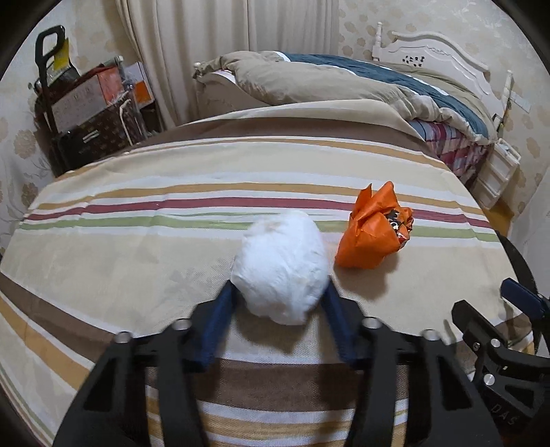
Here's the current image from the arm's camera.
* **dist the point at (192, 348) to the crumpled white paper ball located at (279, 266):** 0.052 m.
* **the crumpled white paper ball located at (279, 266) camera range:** 0.095 m.
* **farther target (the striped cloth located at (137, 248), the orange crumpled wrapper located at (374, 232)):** The striped cloth.
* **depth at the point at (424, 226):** 0.155 m.
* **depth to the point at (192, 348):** 0.067 m.
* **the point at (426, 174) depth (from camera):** 0.207 m.
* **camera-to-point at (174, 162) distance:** 0.218 m.
